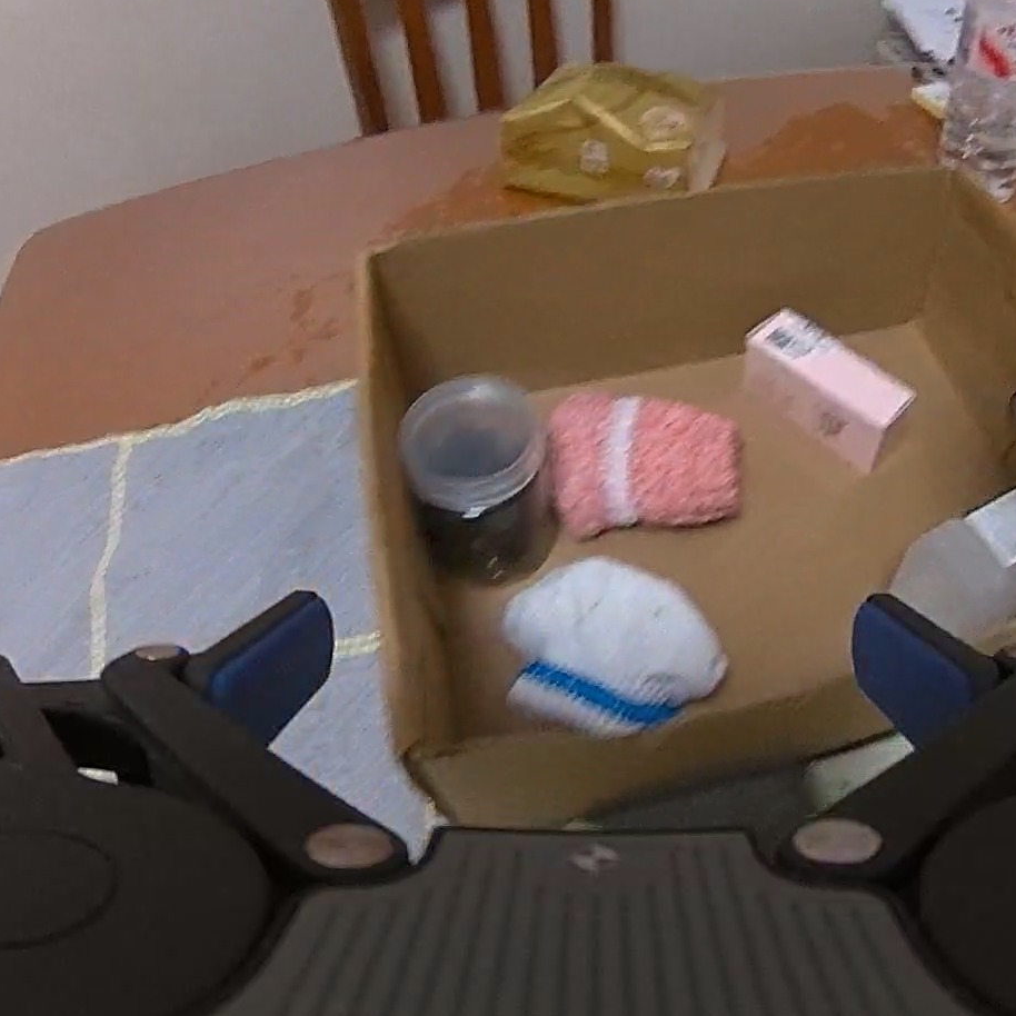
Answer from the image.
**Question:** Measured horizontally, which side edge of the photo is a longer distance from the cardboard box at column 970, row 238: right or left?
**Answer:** left

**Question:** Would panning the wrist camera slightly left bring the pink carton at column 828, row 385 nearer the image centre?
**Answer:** no

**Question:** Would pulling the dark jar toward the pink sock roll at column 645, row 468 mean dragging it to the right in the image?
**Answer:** yes

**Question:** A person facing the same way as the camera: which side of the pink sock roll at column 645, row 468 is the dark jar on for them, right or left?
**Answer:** left

